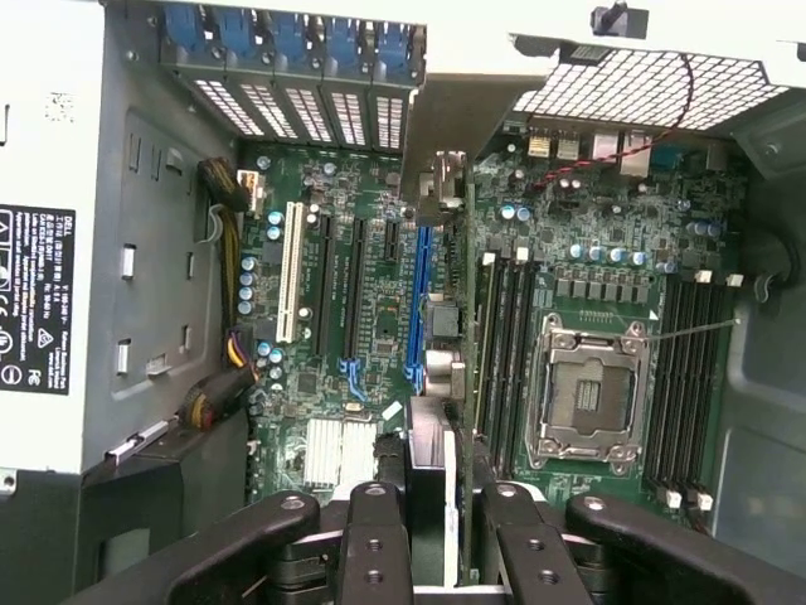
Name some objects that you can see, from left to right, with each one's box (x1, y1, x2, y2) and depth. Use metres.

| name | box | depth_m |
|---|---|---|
| black cable bundle | [198, 158, 249, 333] | 0.243 |
| green computer motherboard | [239, 140, 744, 517] | 0.314 |
| white PCI slot | [276, 202, 305, 343] | 0.302 |
| black memory slot | [314, 216, 336, 357] | 0.313 |
| black memory slot | [343, 217, 368, 360] | 0.314 |
| blue PCIe slot | [406, 227, 433, 393] | 0.311 |
| black memory slot | [476, 261, 504, 435] | 0.316 |
| black memory slot | [489, 266, 521, 470] | 0.318 |
| black memory slot | [499, 266, 535, 479] | 0.320 |
| silver CPU socket | [525, 314, 650, 475] | 0.321 |
| black memory slot | [645, 279, 681, 483] | 0.322 |

